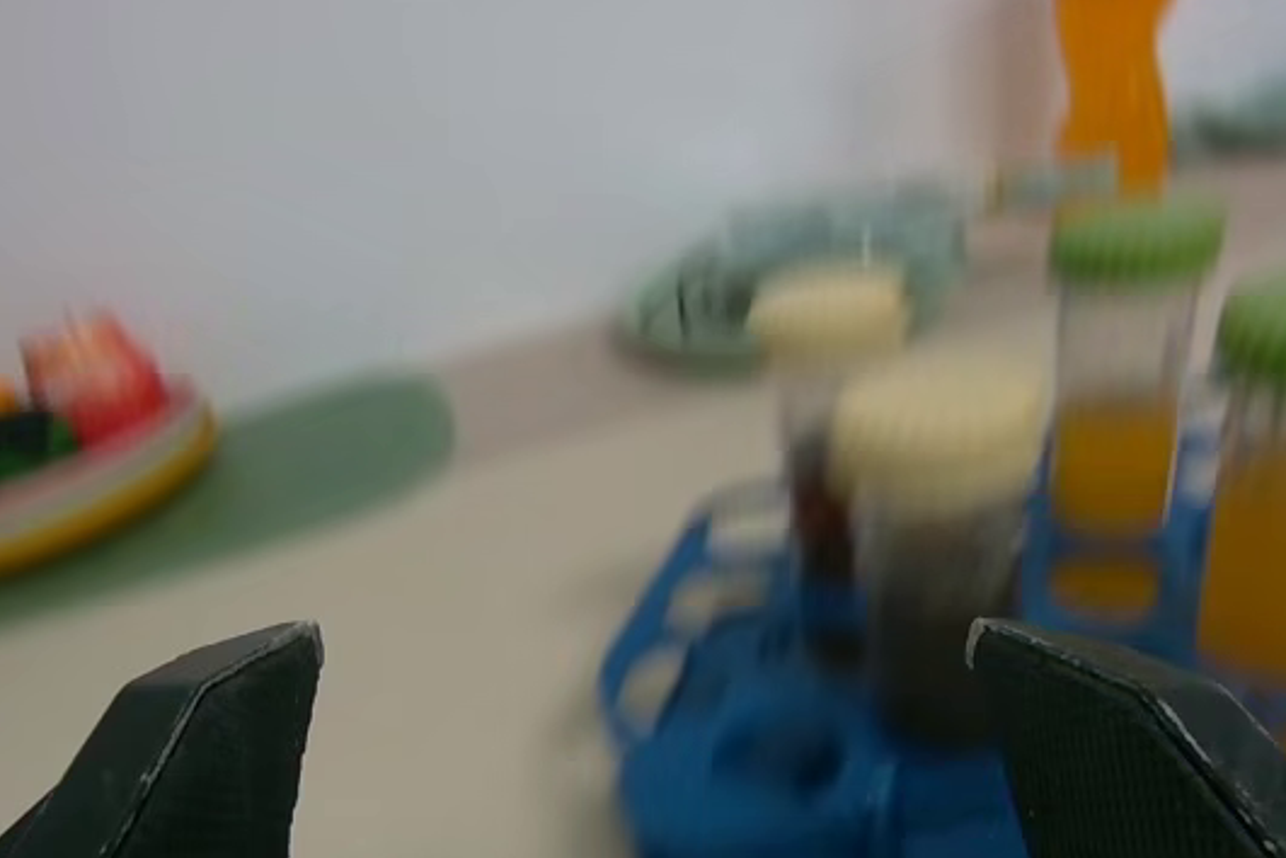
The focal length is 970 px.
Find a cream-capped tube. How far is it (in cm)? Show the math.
Location: (817, 318)
Edge pixels: (751, 332), (907, 301)
Size in pixels = √((907 - 751)² + (332 - 301)²) = 159 px
Physical size ≈ 3.4 cm
Depth = focal length × physical size / size in pixels = 970 × 3.4 / 159 = 20.7 cm
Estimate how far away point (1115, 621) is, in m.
0.219
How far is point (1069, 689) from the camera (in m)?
0.083
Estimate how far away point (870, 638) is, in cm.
19.2
